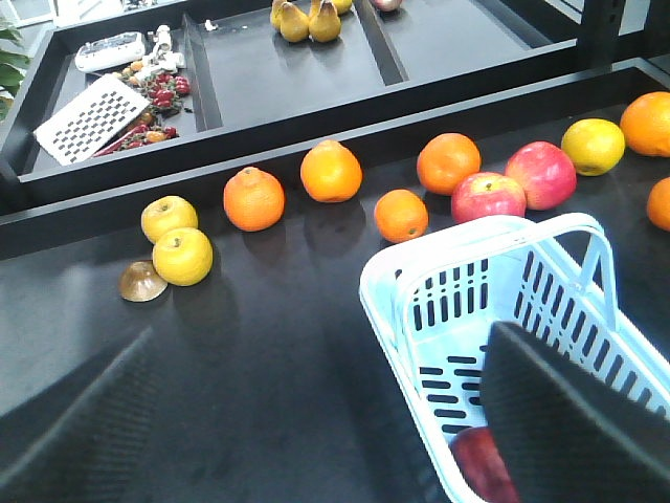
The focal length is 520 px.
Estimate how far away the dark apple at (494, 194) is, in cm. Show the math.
True size ~ 9.1 cm
Endpoints: (451, 199), (524, 191)
Size in the image = sqrt((524 - 451)**2 + (199 - 191)**2) = 73 px
Distance from the camera = focal length * true size / size in the image = 520 * 9.1 / 73 = 64.8 cm
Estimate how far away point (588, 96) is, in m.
0.862
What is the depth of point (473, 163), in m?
0.739
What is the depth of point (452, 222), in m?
0.742
